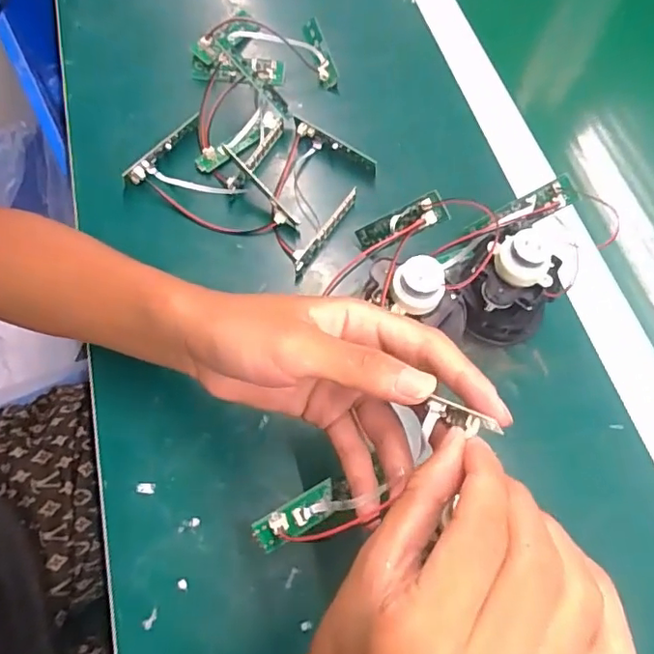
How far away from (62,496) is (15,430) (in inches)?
2.90

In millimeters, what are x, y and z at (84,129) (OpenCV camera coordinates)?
(-215, -177, 476)

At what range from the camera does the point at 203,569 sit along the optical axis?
1.109 ft

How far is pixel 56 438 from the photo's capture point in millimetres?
515

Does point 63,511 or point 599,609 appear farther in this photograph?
point 63,511

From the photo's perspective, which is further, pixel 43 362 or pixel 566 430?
pixel 43 362

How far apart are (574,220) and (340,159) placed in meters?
0.19

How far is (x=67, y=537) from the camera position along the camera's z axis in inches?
19.38

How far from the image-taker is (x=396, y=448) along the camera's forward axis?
0.26 meters

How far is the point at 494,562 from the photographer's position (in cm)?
18.3

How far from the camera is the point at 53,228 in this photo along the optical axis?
1.196 ft

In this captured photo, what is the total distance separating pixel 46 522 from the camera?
0.49m

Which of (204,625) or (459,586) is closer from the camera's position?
(459,586)

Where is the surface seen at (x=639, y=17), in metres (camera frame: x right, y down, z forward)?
(0.597, -0.592, 0.992)

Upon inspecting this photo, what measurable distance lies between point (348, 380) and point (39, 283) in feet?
0.75

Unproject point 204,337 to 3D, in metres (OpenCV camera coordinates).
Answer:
(-0.058, 0.004, 0.265)

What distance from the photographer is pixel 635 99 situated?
113.4 cm

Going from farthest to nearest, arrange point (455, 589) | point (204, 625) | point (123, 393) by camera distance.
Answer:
point (123, 393) > point (204, 625) > point (455, 589)

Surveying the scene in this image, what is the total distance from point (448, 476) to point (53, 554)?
0.41 metres

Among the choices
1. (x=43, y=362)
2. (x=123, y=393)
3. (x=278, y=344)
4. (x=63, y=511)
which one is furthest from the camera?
(x=43, y=362)

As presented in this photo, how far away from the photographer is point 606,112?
1.20 metres

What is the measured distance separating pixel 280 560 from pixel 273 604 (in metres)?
0.02

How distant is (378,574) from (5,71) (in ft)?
5.48
